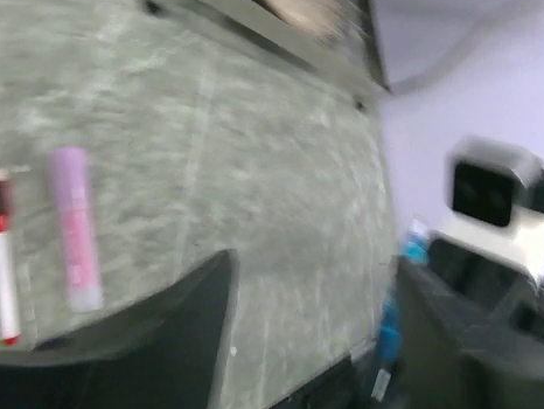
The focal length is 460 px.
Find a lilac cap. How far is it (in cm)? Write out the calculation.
Location: (71, 175)
Edge pixels: (67, 147), (71, 209)
Size in pixels = sqrt((71 - 67)**2 + (209 - 147)**2) = 62 px
True size ~ 4.4 cm
Depth = focal length * true size / size in pixels = 460 * 4.4 / 62 = 32.6 cm
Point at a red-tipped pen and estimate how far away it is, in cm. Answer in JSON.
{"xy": [1, 277], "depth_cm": 28.5}
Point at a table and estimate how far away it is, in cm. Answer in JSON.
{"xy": [252, 137], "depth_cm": 51.7}
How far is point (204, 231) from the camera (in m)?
0.44
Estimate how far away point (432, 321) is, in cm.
9.1
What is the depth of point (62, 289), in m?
0.32
